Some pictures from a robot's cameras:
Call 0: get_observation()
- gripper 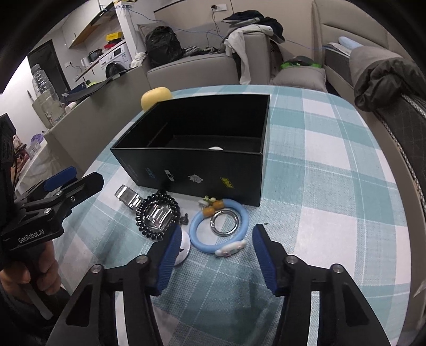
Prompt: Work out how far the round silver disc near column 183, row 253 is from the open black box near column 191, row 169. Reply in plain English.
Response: Somewhere around 8.1 cm.

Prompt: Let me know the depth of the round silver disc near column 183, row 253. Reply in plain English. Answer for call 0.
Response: I'd estimate 14.8 cm.

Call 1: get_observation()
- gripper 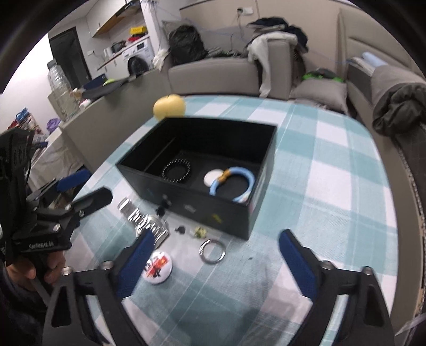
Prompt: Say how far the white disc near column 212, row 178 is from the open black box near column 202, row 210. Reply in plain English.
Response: ~8.3 cm

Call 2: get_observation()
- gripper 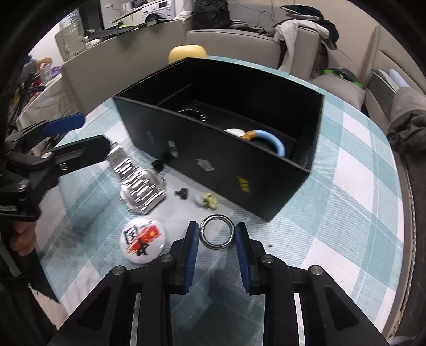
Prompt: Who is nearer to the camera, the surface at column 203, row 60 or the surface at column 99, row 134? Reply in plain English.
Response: the surface at column 203, row 60

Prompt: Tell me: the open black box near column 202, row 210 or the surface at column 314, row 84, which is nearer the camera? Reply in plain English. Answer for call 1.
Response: The open black box near column 202, row 210 is closer to the camera.

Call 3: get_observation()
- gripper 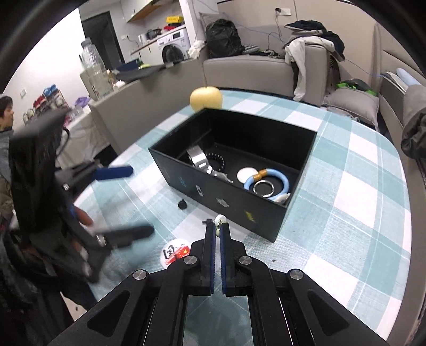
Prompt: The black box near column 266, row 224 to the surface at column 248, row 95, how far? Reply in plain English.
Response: Best guess: 41.7 cm.

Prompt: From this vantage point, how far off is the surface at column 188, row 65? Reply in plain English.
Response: 41.8 cm.

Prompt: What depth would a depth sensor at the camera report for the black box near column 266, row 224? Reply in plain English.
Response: That's 14.2 cm.

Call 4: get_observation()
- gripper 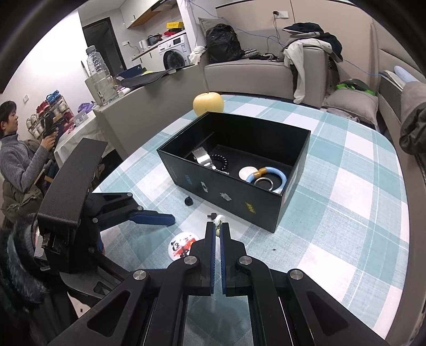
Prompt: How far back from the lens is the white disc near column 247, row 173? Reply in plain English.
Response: It's roughly 24.4 cm from the lens.

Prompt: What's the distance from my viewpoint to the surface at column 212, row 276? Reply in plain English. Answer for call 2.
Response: About 11.0 cm.

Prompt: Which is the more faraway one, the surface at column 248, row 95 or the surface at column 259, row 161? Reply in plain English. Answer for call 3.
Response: The surface at column 248, row 95 is farther.

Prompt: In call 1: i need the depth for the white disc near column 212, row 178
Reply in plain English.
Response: Looks like 23.0 cm.

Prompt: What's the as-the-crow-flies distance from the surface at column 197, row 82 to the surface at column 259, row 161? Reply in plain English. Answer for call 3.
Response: roughly 40.9 cm

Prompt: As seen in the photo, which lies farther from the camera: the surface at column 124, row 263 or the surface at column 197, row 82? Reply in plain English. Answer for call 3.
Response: Looks like the surface at column 197, row 82.

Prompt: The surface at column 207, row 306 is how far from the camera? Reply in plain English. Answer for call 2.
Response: Roughly 9.7 cm.

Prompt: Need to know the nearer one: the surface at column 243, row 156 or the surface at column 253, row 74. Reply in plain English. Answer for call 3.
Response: The closer one is the surface at column 243, row 156.

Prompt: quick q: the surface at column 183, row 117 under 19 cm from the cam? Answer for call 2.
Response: Yep

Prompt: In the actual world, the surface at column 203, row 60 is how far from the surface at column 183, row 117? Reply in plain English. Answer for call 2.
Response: 13.1 cm

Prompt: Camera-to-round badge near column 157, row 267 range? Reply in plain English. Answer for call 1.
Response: Approximately 15.6 cm.

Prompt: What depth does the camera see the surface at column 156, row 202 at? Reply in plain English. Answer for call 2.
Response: The camera is 13.3 cm from the surface at column 156, row 202.

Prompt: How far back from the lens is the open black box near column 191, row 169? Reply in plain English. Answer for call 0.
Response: The open black box near column 191, row 169 sits about 15.0 cm away.

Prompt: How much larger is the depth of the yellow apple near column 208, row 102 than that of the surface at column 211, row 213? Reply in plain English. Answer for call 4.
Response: My estimate is 13.5 cm.

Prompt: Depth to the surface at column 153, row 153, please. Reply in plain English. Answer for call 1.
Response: The depth is 23.6 cm.

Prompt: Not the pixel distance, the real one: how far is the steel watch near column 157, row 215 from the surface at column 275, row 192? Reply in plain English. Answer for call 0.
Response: That's roughly 13.2 cm.

